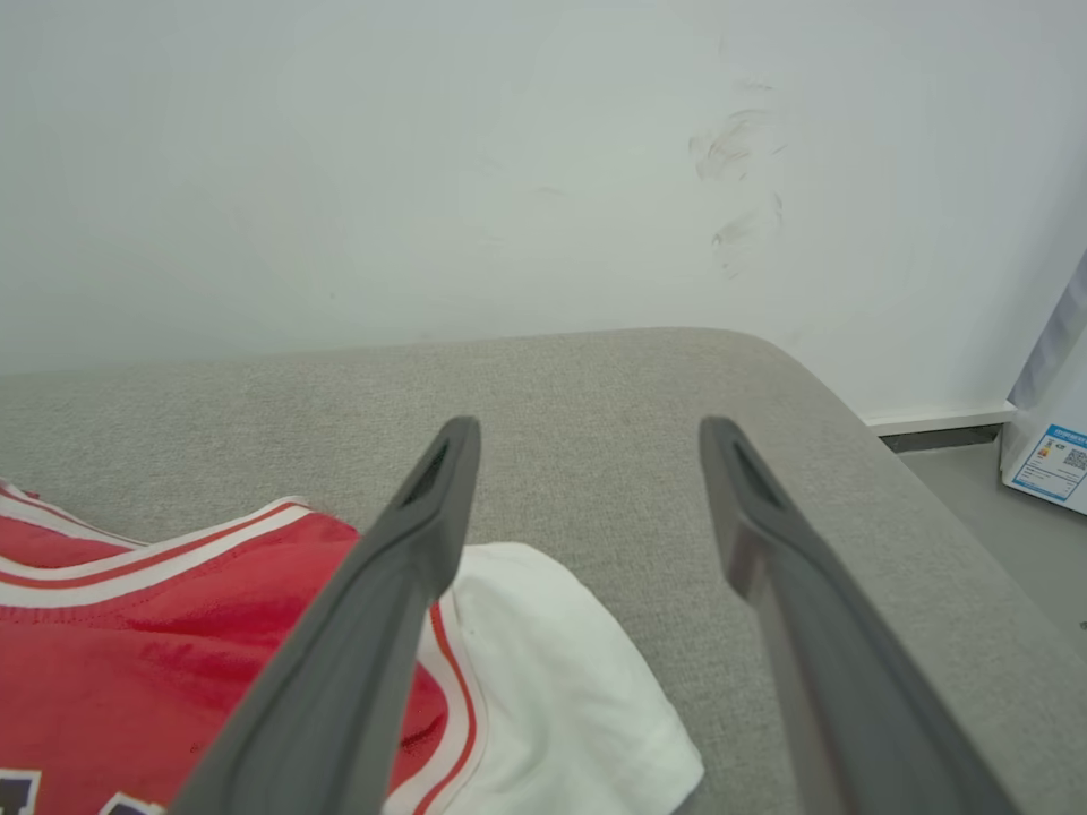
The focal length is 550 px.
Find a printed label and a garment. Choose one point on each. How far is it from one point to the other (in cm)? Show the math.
Printed label: at (1064, 456), depth ≈ 73.2 cm
Garment: at (73, 643), depth ≈ 16.6 cm
Difference across the image ≈ 81.8 cm
Depth difference = 73.2 − 16.6 = 56.6 cm
Total distance = √(difference across the image² + depth difference²) = √(81.8² + 56.6²) = 99.5 cm
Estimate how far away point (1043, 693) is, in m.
0.22
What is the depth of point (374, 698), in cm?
6.5
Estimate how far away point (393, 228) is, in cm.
55.2
